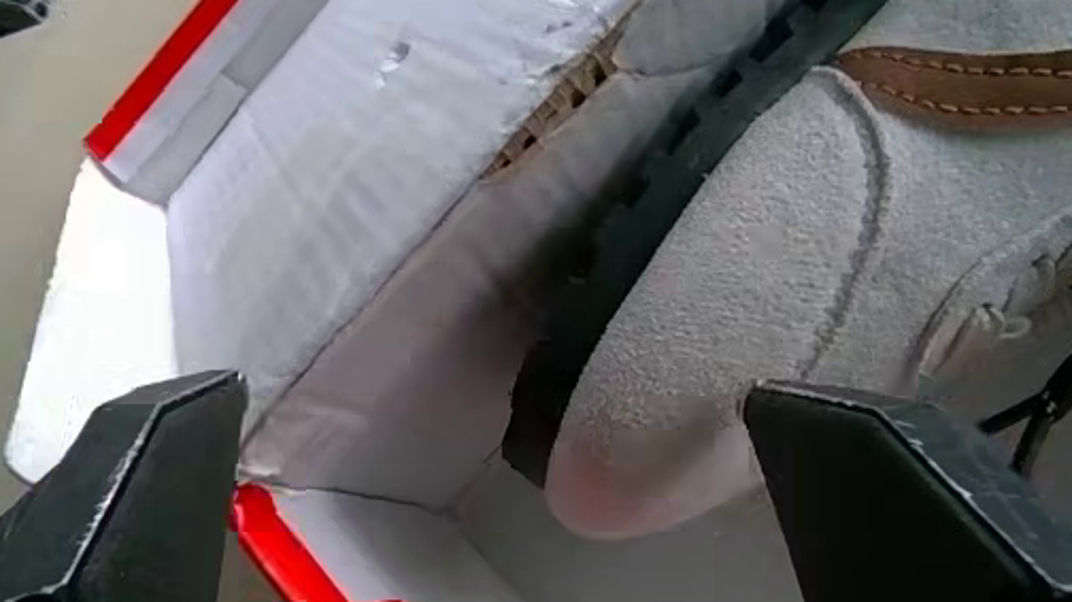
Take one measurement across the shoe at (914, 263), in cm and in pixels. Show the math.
True size ≈ 4.3 cm
Endpoints: (766, 112), (996, 346)
Apparent size = √((996 − 766)² + (346 − 112)²) = 328 px
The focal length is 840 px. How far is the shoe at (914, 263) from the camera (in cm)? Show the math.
Depth = focal length × true size ÷ apparent size = 840 × 4.3 ÷ 328 = 11.0 cm
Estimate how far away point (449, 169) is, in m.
0.11
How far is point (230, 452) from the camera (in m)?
0.09
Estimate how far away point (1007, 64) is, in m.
0.10
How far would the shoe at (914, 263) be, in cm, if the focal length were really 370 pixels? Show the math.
Depth = focal length × true size ÷ apparent size = 370 × 4.3 ÷ 328 = 4.9 cm
